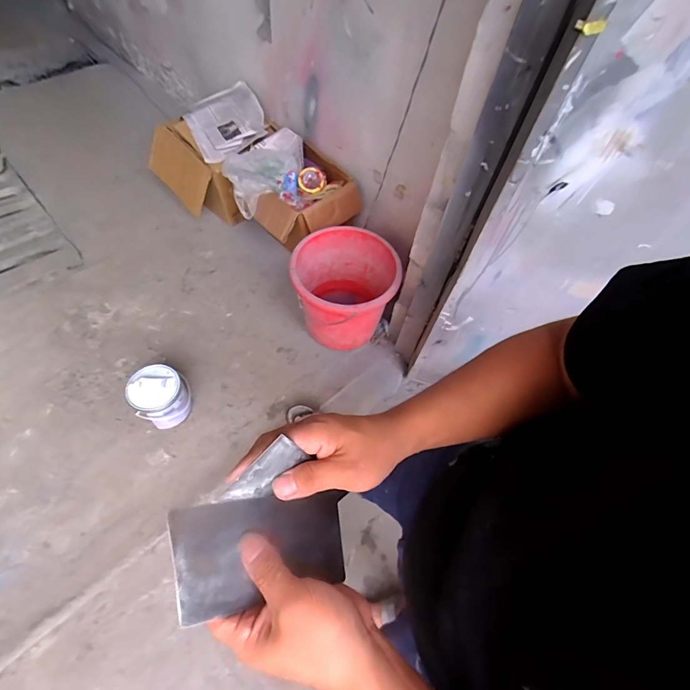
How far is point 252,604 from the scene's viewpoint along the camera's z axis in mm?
271

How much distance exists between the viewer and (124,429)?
1240 mm

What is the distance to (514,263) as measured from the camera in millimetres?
869

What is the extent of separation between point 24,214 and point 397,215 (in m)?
1.84

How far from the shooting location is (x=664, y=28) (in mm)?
503

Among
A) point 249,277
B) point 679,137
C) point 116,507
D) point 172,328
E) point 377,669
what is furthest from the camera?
point 249,277

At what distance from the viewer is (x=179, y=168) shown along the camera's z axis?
1.71 metres

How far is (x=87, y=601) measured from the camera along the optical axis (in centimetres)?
99.1

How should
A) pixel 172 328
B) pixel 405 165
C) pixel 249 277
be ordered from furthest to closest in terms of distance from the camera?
pixel 249 277
pixel 172 328
pixel 405 165

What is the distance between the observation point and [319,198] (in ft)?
4.89

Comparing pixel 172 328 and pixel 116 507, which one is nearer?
pixel 116 507

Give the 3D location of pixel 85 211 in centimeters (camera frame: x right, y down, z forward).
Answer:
(-126.2, -64.8, 183.8)

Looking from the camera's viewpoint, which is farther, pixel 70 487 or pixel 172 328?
pixel 172 328

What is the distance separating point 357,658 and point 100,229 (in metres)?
2.03

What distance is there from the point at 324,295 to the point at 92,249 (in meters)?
1.07

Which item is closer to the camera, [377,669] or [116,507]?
[377,669]

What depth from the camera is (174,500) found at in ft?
3.79

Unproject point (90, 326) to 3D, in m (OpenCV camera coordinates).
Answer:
(-0.985, -0.071, 1.466)

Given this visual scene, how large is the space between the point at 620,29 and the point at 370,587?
1.32m

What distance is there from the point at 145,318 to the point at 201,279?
27.8 centimetres

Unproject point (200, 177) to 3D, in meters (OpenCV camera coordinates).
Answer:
(-0.635, -0.740, 1.667)

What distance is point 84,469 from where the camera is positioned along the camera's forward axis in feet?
3.79

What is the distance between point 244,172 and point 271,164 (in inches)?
4.47
